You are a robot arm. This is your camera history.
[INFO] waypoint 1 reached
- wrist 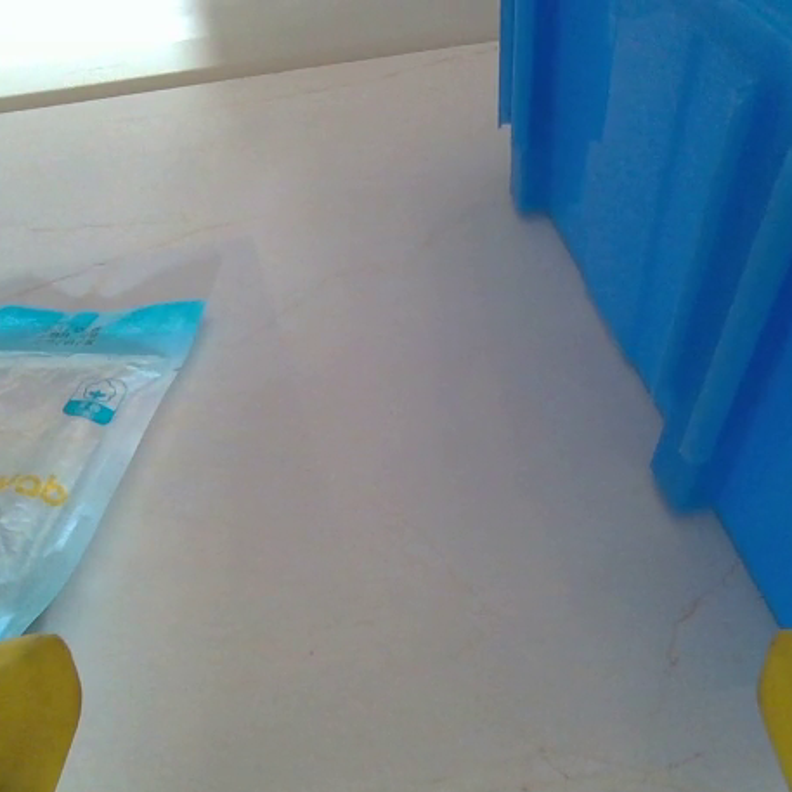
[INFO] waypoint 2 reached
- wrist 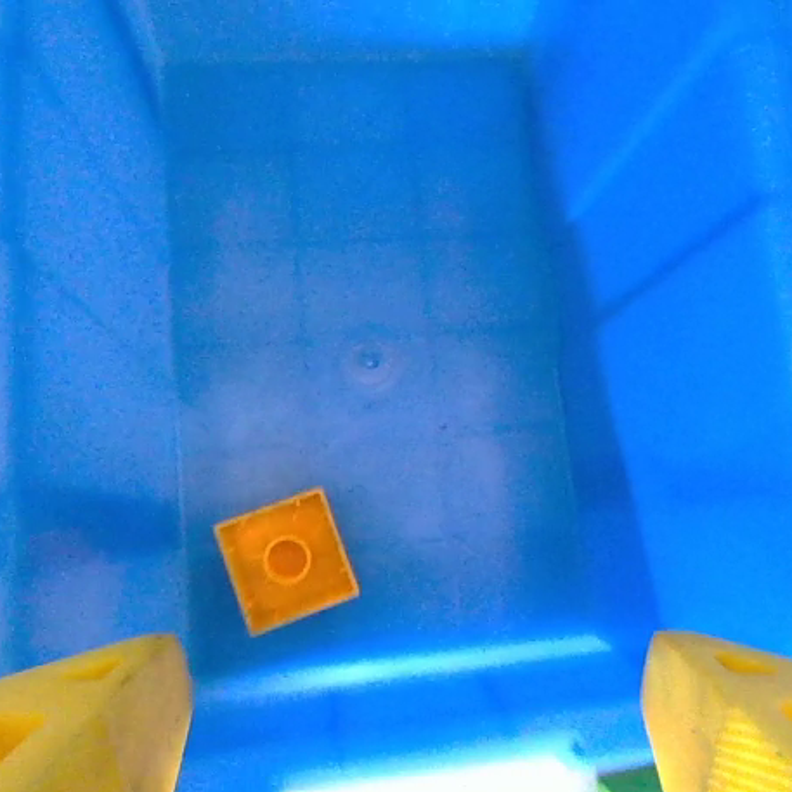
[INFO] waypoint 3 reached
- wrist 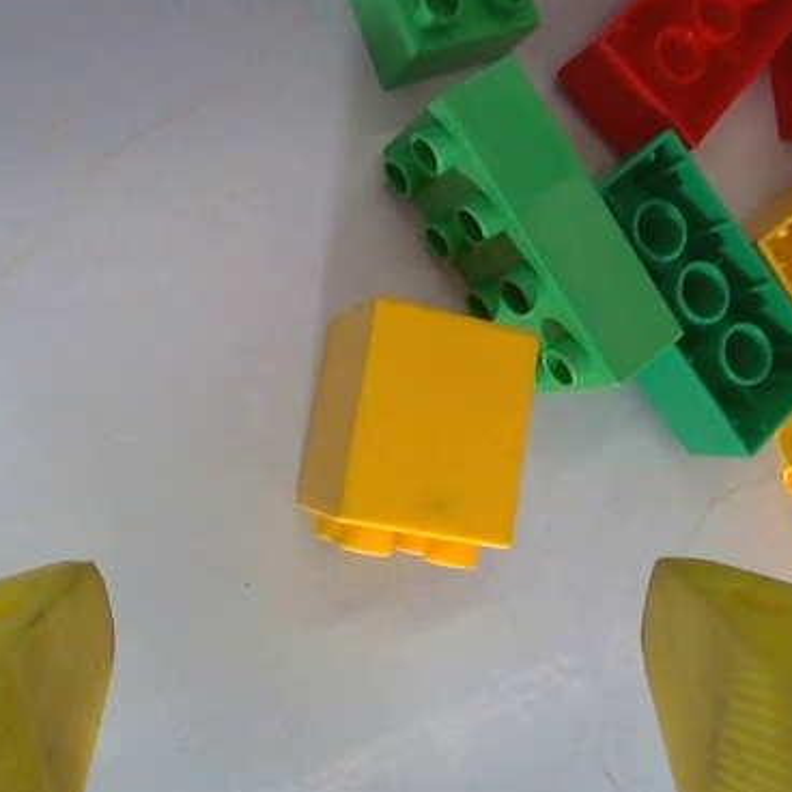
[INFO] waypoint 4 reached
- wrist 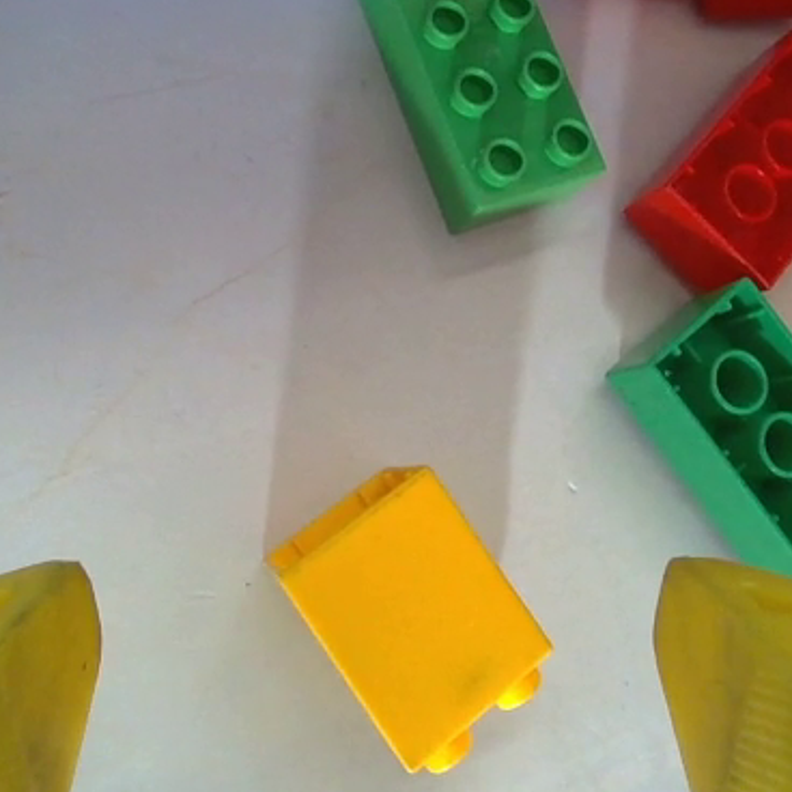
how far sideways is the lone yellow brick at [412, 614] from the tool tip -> 0.6 cm right, more or less.
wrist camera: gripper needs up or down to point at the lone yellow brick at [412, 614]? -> The gripper should go down.
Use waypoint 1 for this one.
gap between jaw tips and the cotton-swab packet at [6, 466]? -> My estimate: 14.5 cm.
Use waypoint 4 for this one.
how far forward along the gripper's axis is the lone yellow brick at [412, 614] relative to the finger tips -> 3.3 cm along the approach axis.
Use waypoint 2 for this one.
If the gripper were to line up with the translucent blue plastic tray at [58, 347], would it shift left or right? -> Left.
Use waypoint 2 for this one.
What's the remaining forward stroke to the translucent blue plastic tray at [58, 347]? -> The translucent blue plastic tray at [58, 347]: 5.5 cm.
